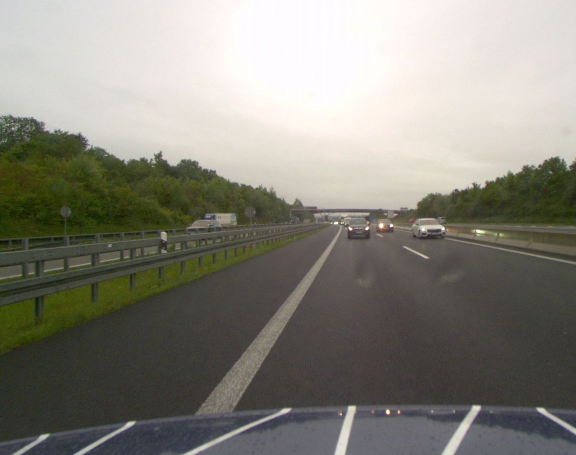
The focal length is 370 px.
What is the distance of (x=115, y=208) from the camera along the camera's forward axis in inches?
1487

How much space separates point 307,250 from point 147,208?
1115 inches

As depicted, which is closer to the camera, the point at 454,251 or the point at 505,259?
the point at 505,259

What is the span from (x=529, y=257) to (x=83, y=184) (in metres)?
33.2

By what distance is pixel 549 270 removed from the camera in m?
9.37

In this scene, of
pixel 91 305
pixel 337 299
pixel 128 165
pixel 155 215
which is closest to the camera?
pixel 337 299

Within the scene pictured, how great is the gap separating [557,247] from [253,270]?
441 inches

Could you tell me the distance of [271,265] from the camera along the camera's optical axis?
46.0 ft

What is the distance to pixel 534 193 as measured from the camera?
63324 millimetres

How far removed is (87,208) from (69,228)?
135 inches

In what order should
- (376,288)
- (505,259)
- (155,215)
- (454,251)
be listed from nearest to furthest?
(376,288), (505,259), (454,251), (155,215)

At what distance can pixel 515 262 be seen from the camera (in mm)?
11431

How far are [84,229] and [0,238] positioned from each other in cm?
754

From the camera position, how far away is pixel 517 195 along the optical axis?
6999 cm

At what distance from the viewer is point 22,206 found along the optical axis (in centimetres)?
2920

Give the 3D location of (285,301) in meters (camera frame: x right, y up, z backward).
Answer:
(0.04, -1.54, -7.77)

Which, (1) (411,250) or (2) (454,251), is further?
(1) (411,250)

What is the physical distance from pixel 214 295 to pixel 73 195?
29470mm

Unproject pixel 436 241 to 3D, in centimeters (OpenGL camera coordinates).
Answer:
(991, -91, -2280)

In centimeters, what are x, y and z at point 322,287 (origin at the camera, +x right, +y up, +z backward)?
(93, -145, -894)

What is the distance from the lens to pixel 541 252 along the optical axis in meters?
13.1

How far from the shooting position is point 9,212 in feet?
90.6
